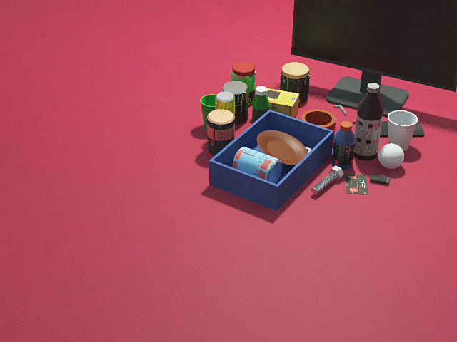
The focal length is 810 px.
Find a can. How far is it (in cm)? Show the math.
Position in the image: (258, 164)
Edges: (235, 155), (280, 172)
Size in pixels = sqrt((280 - 235)^2 + (172 - 155)^2) = 48 px
Physical size ≈ 12.4 cm
Depth = focal length * physical size / size in pixels = 810 * 12.4 / 48 = 209.2 cm
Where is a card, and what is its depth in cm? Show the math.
Position in the image: (356, 184)
Edges: (345, 184), (366, 184)
Size in pixels = 366 - 345 = 21 px
Physical size ≈ 5.3 cm
Depth = focal length * physical size / size in pixels = 810 * 5.3 / 21 = 204.4 cm
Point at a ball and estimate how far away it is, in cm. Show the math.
Position in the image: (391, 156)
Edges: (378, 156), (403, 156)
Size in pixels = 403 - 378 = 25 px
Physical size ≈ 6.4 cm
Depth = focal length * physical size / size in pixels = 810 * 6.4 / 25 = 207.4 cm
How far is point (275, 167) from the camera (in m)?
2.04
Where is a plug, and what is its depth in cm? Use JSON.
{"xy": [379, 179], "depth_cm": 208.4}
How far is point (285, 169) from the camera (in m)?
2.13
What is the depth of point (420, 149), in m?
2.22
